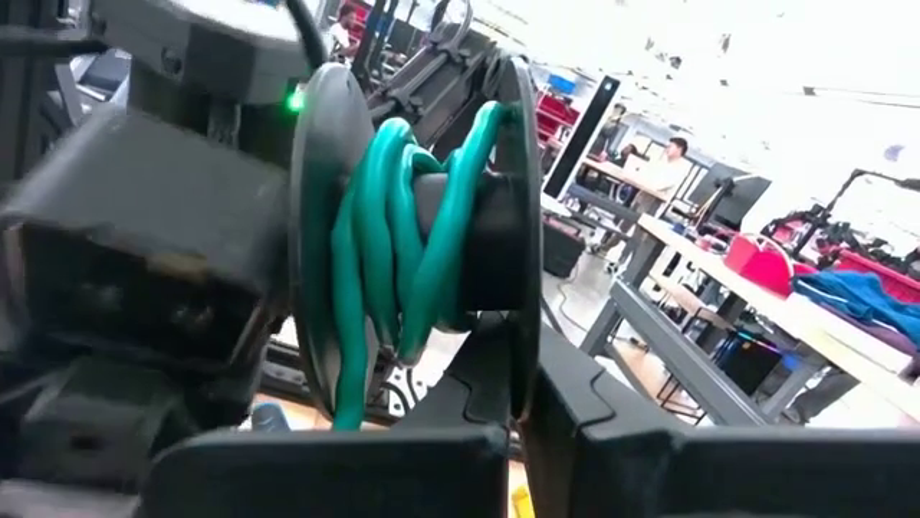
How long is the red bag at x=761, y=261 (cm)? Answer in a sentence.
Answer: At full length, the red bag at x=761, y=261 measures close to 20.7 cm.
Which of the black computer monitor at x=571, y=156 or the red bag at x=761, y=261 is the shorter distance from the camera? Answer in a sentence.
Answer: Comparing the black computer monitor at x=571, y=156 and the red bag at x=761, y=261, the smaller distance from the camera belongs to the red bag.
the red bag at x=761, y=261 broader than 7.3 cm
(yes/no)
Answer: yes
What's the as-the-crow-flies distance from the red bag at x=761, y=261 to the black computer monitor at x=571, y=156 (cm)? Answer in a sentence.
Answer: As the crow flies, the red bag at x=761, y=261 to the black computer monitor at x=571, y=156 is 193.7 cm.
